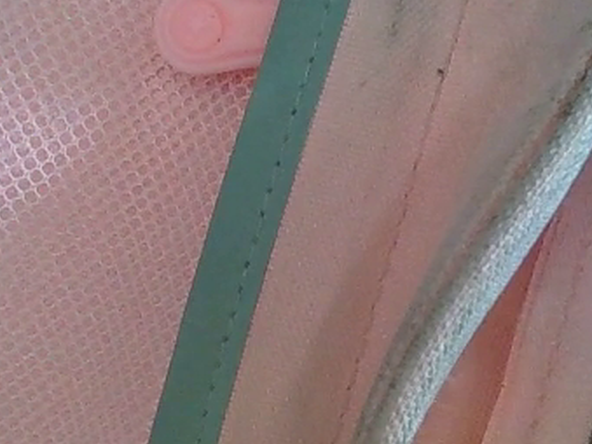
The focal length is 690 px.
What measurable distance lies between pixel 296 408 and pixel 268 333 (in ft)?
0.042

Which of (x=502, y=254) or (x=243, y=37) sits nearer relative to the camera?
(x=502, y=254)

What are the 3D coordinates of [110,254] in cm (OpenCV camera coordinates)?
(-3.4, 0.6, 12.8)

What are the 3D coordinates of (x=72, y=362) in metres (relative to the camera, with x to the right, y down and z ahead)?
(-0.041, 0.026, 0.129)

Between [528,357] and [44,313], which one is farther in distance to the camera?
[44,313]

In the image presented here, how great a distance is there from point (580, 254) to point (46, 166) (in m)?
0.095

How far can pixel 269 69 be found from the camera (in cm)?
11.3

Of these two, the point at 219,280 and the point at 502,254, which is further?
the point at 219,280

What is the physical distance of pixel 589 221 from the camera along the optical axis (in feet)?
0.324

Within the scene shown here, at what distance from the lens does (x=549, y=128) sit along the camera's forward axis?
0.085 metres

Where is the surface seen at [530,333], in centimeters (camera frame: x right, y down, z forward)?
(3.5, 1.7, 10.0)

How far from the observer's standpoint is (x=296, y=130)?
0.358ft

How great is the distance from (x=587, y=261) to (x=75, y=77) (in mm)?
95

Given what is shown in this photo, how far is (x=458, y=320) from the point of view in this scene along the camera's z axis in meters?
0.081

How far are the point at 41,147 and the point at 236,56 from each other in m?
0.041

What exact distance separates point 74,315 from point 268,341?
0.041 m

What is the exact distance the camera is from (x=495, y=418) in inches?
3.93

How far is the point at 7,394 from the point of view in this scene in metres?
0.130

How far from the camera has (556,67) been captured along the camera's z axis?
0.091 m

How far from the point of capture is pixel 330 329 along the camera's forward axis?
107 millimetres
